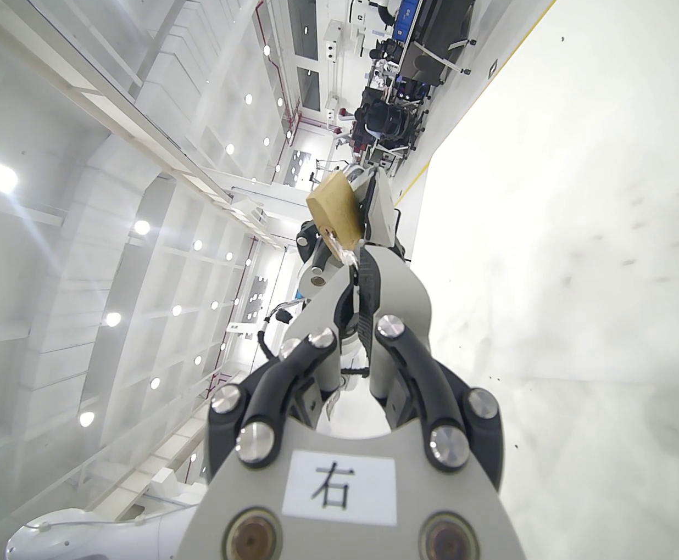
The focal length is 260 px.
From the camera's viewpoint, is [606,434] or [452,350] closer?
[606,434]

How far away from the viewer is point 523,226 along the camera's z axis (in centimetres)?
27.0

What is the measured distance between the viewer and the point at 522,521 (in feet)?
0.67

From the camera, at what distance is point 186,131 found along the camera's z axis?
12.095 feet

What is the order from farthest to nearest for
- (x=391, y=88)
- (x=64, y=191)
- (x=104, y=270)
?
(x=391, y=88) → (x=104, y=270) → (x=64, y=191)

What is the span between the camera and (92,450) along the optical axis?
3.40 meters

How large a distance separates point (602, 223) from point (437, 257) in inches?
12.23

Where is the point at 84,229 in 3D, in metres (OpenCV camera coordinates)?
(-2.899, -0.565, 2.808)

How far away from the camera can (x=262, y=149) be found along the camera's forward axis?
595.7 centimetres

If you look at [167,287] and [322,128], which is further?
[322,128]

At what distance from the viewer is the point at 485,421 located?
2.68 inches

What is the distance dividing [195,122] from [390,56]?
290.5 centimetres

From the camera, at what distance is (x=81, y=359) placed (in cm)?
307.2

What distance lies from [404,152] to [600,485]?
16.204 ft

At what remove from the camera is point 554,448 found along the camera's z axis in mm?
192

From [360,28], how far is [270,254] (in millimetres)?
4799

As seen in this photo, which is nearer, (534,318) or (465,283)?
(534,318)

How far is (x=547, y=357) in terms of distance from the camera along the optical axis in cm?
21.5

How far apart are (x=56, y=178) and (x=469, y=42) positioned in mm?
4225

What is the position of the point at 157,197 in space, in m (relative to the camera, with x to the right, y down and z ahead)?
(-2.672, -1.216, 3.722)

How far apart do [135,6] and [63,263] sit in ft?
10.17

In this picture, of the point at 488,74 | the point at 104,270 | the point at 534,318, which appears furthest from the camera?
the point at 104,270

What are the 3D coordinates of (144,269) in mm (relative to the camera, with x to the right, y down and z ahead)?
(-2842, -146, 3734)
